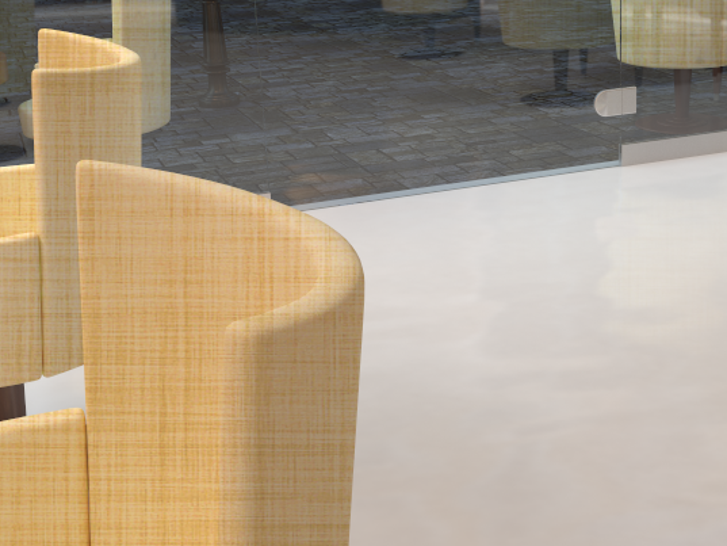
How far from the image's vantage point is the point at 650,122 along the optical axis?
541 cm

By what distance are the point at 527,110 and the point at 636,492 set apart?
276 cm

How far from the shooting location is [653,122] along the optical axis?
541cm

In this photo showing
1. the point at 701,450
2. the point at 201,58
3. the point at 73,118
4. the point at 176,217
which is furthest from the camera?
the point at 201,58

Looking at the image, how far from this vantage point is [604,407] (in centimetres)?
312

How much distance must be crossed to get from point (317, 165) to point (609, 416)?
2.21m

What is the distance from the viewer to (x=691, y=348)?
11.3 ft

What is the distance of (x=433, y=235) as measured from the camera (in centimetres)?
459

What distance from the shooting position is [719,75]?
215 inches

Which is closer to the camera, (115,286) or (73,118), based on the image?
(115,286)

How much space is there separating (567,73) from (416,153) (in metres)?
0.77

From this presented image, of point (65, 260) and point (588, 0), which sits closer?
point (65, 260)

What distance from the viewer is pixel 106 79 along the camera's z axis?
2.50 metres

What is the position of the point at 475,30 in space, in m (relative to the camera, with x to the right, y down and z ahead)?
(0.47, -1.02, 5.00)

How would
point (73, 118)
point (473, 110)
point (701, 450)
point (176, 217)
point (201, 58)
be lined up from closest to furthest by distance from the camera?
point (176, 217) → point (73, 118) → point (701, 450) → point (201, 58) → point (473, 110)

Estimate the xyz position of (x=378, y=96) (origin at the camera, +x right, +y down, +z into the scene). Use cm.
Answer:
(6, -73, 495)

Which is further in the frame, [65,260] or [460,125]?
[460,125]

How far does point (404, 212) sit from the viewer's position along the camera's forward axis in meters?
4.91

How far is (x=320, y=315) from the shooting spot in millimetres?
1065

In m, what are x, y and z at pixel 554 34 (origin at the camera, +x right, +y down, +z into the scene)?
(0.83, -1.03, 5.12)

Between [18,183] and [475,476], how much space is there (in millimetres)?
1363

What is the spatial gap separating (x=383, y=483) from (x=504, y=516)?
12.4 inches

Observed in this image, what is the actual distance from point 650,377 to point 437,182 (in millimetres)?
2050
